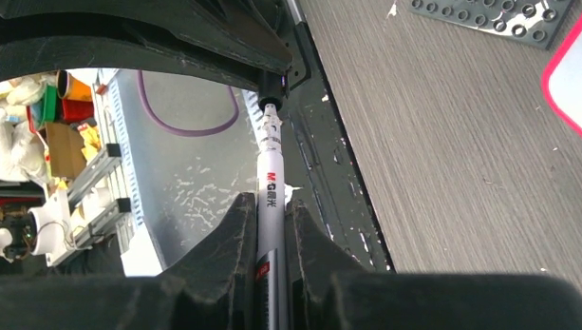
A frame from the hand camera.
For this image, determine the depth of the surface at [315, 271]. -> about 8 cm
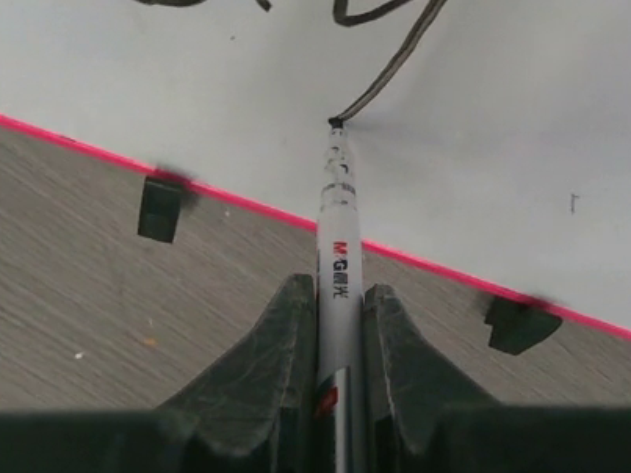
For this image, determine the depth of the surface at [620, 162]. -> about 17 cm
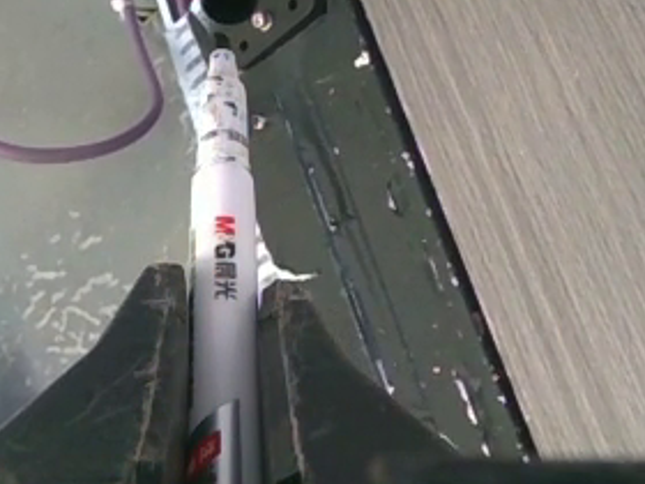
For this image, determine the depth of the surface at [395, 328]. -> about 47 cm
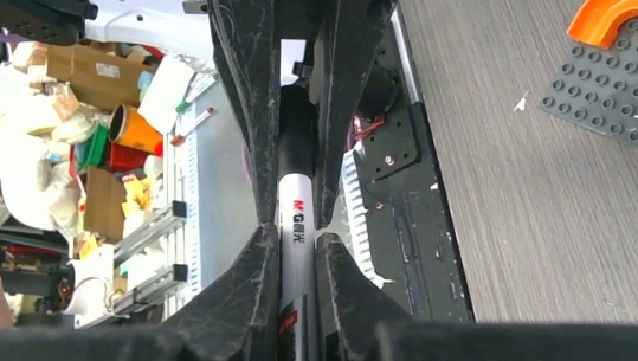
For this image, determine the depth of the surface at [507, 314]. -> about 46 cm
